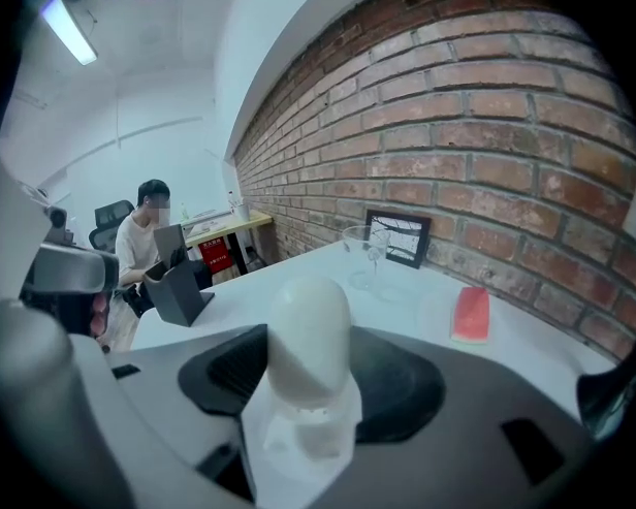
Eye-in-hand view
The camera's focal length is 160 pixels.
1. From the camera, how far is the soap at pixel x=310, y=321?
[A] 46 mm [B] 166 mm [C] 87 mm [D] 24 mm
[C]
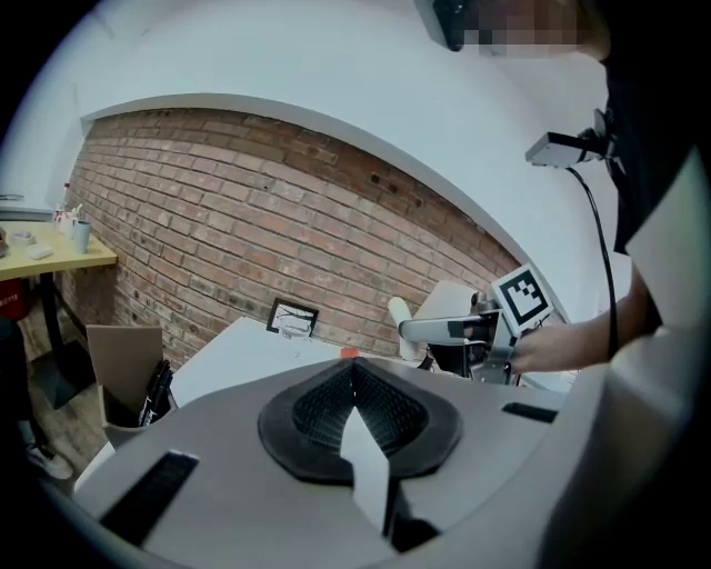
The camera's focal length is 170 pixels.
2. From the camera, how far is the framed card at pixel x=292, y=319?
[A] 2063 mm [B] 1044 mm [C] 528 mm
[C]
